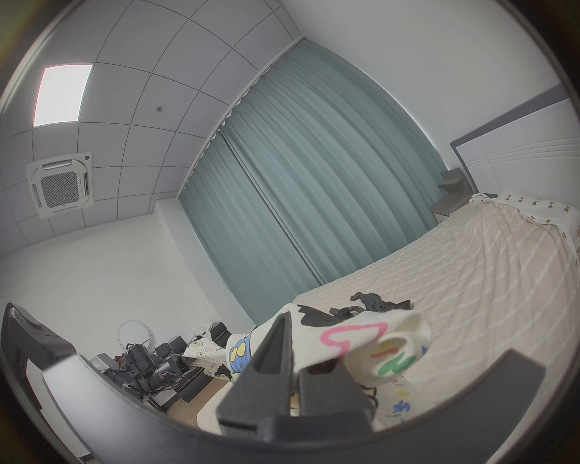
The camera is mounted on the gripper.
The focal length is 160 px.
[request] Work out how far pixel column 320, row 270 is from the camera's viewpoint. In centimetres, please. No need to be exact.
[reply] The camera is 172cm from pixel column 320, row 270.
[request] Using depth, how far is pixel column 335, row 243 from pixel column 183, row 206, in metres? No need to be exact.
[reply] Just about 2.83m.
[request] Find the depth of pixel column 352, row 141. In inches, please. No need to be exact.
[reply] Looks like 51in.
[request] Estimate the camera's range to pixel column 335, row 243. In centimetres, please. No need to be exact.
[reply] About 158cm.
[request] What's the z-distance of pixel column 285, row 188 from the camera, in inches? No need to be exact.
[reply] Depth: 66in.
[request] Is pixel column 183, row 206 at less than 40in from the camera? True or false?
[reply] False
